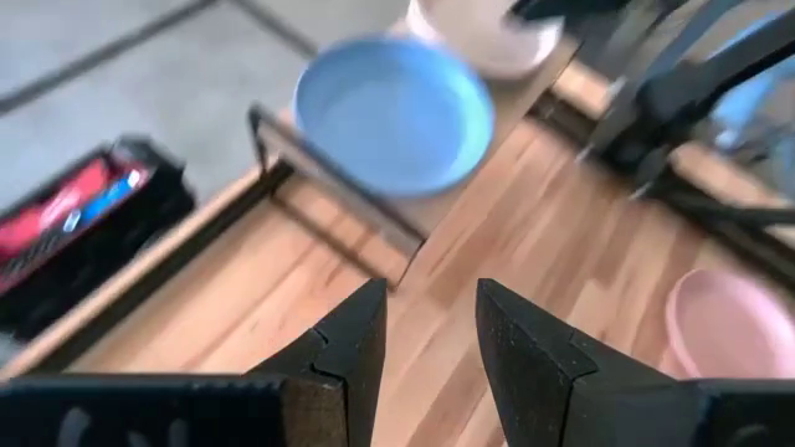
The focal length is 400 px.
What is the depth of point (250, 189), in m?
0.511
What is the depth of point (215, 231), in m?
0.484
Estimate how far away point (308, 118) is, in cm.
38.1
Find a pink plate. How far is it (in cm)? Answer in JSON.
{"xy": [729, 324], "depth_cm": 57.3}
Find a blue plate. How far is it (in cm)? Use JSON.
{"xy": [393, 106], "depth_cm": 43.9}
